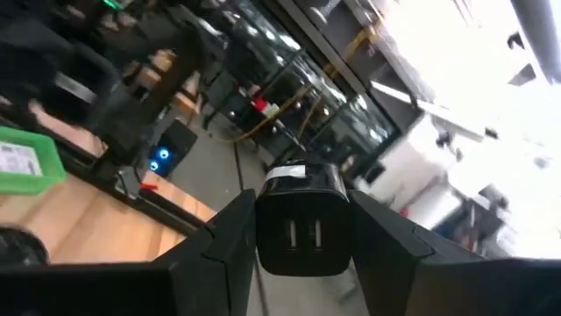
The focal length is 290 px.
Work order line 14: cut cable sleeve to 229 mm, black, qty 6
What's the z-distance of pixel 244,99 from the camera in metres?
4.55

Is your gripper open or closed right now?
It's closed around a black object.

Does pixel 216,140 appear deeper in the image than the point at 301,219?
Yes

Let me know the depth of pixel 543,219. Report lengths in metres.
3.42

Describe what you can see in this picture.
A tilted view of a workshop or lab shows my black gripper holding a black object with two slots, with a wooden work surface, a green bin and dark equipment to the left and a bright ceiling to the right.

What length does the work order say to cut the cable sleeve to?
229 mm

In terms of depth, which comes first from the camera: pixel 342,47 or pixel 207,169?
pixel 207,169

